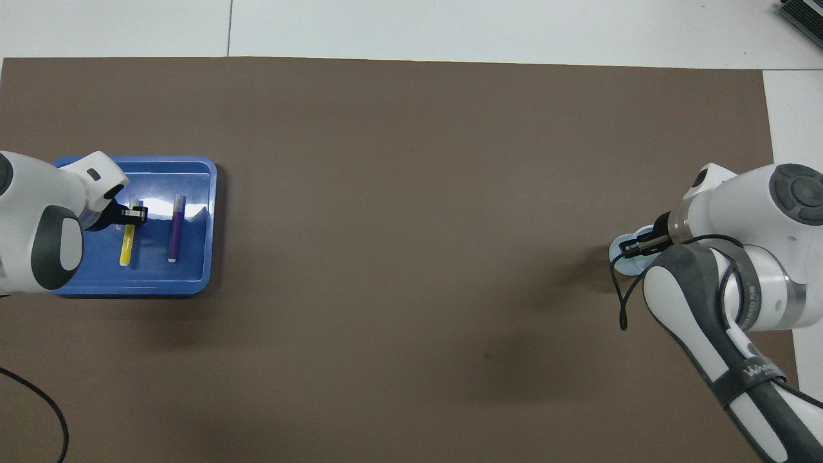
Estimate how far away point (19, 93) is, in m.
0.93
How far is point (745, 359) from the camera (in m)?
0.41
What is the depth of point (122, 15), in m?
0.94
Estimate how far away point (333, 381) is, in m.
0.84
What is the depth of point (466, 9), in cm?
95.8
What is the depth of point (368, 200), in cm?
89.1
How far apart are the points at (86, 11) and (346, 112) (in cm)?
60.8
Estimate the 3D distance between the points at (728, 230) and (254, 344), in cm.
78.1
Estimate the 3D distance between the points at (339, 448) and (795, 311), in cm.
72.0
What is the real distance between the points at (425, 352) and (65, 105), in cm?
90.4
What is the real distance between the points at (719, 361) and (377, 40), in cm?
82.5
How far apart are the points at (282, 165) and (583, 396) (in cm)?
74.6
